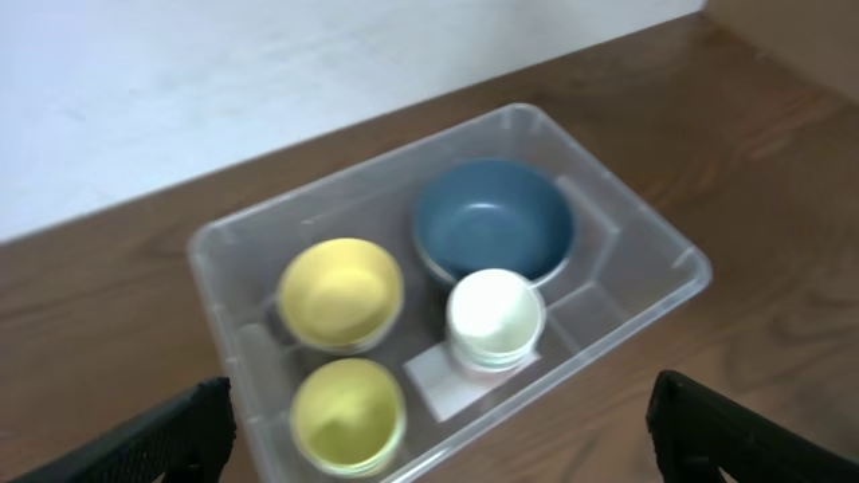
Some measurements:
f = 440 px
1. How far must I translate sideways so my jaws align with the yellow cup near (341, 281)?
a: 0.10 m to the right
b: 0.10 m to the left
b
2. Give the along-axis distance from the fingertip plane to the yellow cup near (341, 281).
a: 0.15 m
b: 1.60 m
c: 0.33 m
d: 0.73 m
c
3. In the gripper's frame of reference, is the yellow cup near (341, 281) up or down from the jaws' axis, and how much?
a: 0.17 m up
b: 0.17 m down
b
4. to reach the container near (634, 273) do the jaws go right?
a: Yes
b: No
a
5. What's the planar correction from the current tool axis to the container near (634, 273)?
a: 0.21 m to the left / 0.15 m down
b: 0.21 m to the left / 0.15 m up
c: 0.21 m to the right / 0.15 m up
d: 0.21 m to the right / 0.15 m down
d
